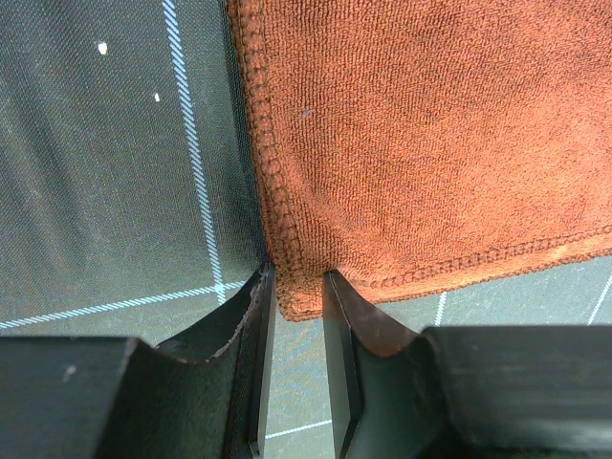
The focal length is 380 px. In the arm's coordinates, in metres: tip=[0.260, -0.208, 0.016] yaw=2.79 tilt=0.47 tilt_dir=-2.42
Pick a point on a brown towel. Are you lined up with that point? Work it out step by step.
Brown towel: pixel (432, 136)
Where the gripper would land: (297, 275)
Gap right in the image ≈ 0.048 m
Gap up in the image ≈ 0.055 m
Image right, in the arm's axes = (cos(yaw), sin(yaw)) = (cos(2.79), sin(2.79)) = (-0.939, 0.344)
Image up, in the arm's axes = (-sin(yaw), cos(yaw)) = (-0.344, -0.939)
Move = gap right · image right + gap up · image up = 0.048 · (-0.939, 0.344) + 0.055 · (-0.344, -0.939) = (-0.064, -0.035) m
Target = tip + move = (0.260, -0.208) + (-0.064, -0.035) = (0.196, -0.243) m
Length of the move = √((-0.064)² + (-0.035)²) = 0.073 m
Lined up (within 0.02 m)? 0.073 ≥ 0.02, so no
